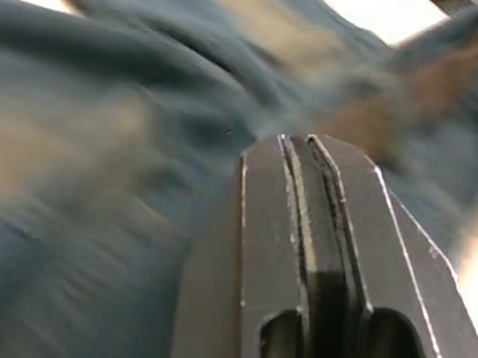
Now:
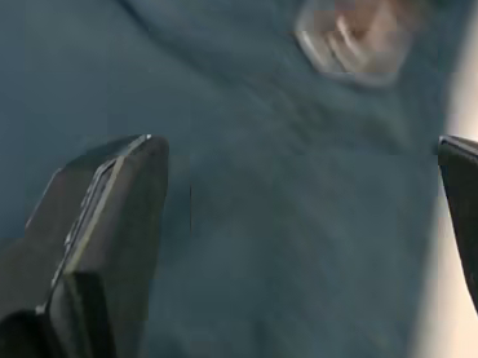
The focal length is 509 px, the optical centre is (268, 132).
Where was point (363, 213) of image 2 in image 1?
out of view
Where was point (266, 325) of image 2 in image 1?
out of view
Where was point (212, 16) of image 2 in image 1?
hidden
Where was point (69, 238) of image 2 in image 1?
on the gripper
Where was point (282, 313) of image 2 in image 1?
out of view
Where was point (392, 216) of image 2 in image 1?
out of view
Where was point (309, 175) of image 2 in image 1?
out of view
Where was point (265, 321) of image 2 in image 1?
out of view
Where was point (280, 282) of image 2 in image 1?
out of view
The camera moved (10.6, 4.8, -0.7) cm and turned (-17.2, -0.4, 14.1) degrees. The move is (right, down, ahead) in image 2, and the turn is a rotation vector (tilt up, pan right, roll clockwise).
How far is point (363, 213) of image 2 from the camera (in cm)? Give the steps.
Same point in image 1: out of view, so can't triangulate
Estimated depth ≈ 20.8 cm
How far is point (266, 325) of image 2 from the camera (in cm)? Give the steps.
Same point in image 1: out of view, so can't triangulate
Estimated depth ≈ 17.0 cm
